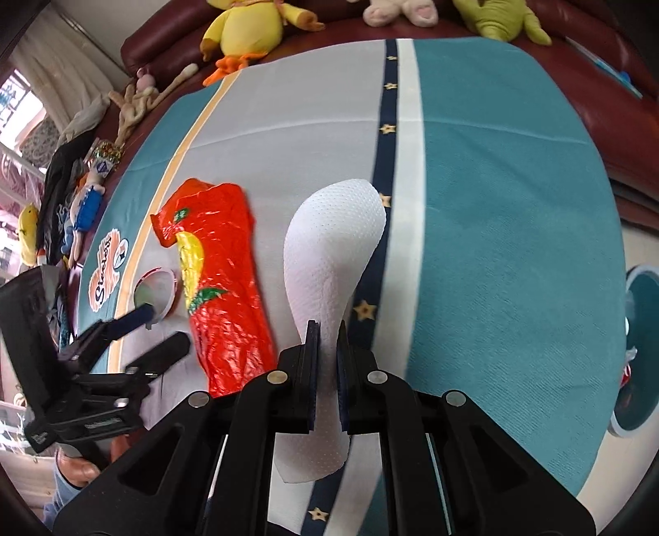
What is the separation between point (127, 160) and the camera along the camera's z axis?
0.547m

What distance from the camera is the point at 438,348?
154 millimetres

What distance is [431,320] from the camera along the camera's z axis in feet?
0.530

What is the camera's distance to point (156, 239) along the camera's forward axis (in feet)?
0.971

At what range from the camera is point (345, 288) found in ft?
0.403

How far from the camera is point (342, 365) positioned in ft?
0.275

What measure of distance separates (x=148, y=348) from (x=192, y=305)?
136 mm

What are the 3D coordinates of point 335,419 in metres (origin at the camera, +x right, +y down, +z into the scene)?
(0.004, 0.068, 0.098)

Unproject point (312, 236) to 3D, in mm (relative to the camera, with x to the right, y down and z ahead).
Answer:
(-6, -15, 125)

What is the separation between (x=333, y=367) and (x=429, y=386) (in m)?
0.091

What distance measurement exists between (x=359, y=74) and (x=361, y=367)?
356 millimetres

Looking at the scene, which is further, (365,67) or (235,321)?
(365,67)

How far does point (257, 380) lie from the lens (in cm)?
7.4

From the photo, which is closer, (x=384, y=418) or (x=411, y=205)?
(x=384, y=418)

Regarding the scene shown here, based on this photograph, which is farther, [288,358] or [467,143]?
[467,143]

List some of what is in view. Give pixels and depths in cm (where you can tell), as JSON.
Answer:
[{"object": "teal round container", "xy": [642, 350]}, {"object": "white paper napkin", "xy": [333, 247], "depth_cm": 12.4}]

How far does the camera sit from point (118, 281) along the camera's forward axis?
317 millimetres

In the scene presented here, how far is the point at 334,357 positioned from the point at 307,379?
0.090ft
